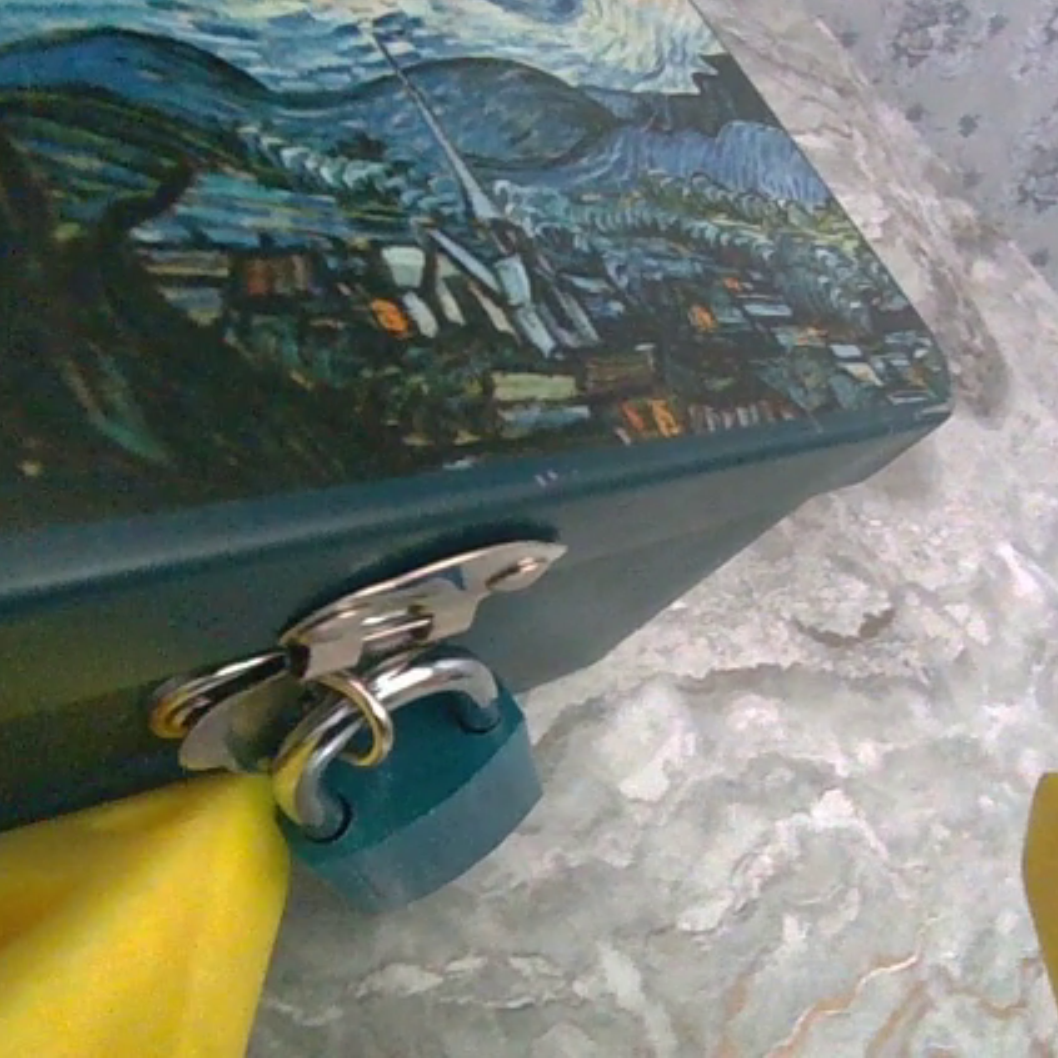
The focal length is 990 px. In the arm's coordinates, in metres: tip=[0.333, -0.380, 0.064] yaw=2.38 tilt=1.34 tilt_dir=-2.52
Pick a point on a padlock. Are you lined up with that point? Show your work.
Padlock: pixel (413, 786)
Where the gripper would land if it went straight down: (426, 970)
Error right in the picture ≈ -0.023 m
Error up in the picture ≈ -0.001 m
Picture right, in the arm's axes = (cos(yaw), sin(yaw)) = (cos(2.38), sin(2.38)) = (-0.724, 0.690)
Picture up, in the arm's axes = (-sin(yaw), cos(yaw)) = (-0.690, -0.724)
Move = error right * picture right + error up * picture up = -0.023 * (-0.724, 0.690) + (-0.001) * (-0.690, -0.724) = (0.017, -0.015) m
Target = tip + move = (0.333, -0.380) + (0.017, -0.015) = (0.350, -0.395) m
Length of the move = sqrt(0.017^2 + (-0.015)^2) = 0.023 m
Lined up (within 0.02 m)? 0.023 >= 0.02, so no
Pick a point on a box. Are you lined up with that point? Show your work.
Box: pixel (328, 233)
Where the gripper would land if it went straight down: (426, 970)
Error right in the picture ≈ -0.051 m
Error up in the picture ≈ 0.017 m
Picture right, in the arm's axes = (cos(yaw), sin(yaw)) = (cos(2.38), sin(2.38)) = (-0.724, 0.690)
Picture up, in the arm's axes = (-sin(yaw), cos(yaw)) = (-0.690, -0.724)
Move = error right * picture right + error up * picture up = -0.051 * (-0.724, 0.690) + 0.017 * (-0.690, -0.724) = (0.025, -0.047) m
Target = tip + move = (0.333, -0.380) + (0.025, -0.047) = (0.358, -0.427) m
Length of the move = sqrt(0.025^2 + (-0.047)^2) = 0.053 m
Lined up (within 0.02 m)? 0.053 >= 0.02, so no
